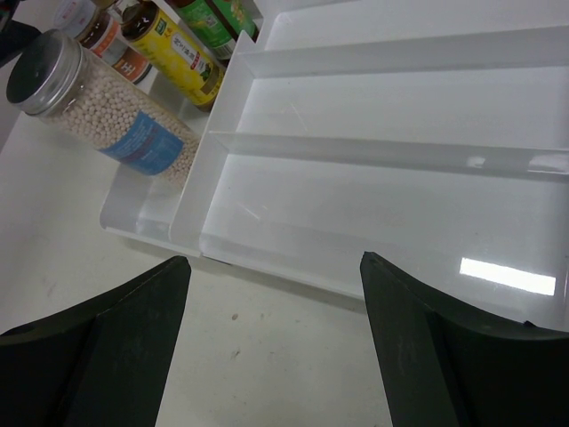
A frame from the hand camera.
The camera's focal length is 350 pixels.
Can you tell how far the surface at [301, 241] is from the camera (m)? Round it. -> 0.27 m
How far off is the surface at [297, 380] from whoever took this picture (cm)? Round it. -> 24 cm
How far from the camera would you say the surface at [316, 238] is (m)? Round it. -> 0.26 m
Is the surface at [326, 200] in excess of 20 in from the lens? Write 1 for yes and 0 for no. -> 0
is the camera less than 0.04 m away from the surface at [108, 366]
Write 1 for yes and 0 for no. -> 0
